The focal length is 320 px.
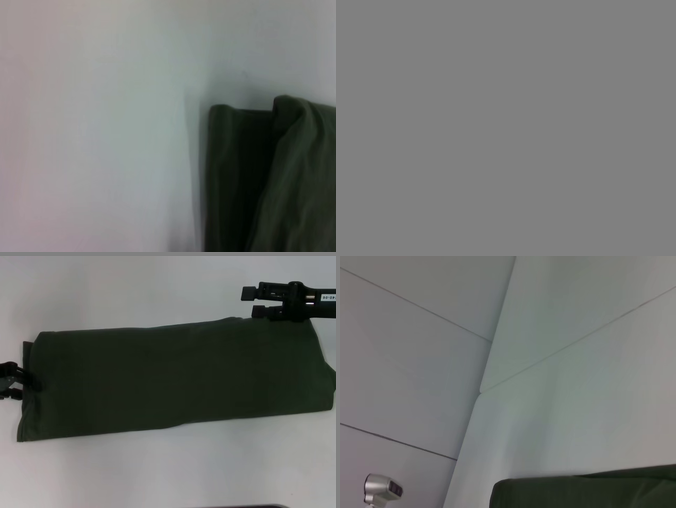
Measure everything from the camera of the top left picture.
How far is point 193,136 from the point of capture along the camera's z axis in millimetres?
189

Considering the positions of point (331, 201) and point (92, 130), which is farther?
point (331, 201)

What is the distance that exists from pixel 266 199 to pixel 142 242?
2.74 inches

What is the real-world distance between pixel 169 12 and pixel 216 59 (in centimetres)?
4.1

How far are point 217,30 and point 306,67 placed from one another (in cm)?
8.0

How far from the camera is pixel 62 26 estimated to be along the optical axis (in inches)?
6.28

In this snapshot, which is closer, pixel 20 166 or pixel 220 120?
pixel 20 166

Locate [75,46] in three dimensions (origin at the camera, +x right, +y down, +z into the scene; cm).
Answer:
(-4.5, -4.1, 16.1)

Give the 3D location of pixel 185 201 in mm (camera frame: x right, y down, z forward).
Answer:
(12, 42, 182)

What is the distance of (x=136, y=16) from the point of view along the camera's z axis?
0.589 feet

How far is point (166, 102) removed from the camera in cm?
18.2

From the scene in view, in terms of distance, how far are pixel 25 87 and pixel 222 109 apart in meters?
0.105

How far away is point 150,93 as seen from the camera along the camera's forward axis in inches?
7.03

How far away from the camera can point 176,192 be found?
0.180 m

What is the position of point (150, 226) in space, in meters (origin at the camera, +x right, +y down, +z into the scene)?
(-0.007, 0.052, 0.170)

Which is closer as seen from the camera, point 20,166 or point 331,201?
point 20,166

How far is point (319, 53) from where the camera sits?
0.248m

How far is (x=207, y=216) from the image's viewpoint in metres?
0.185

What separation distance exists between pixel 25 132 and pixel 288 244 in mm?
153

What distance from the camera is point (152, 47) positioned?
18.2 cm

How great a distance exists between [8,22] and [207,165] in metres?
0.125
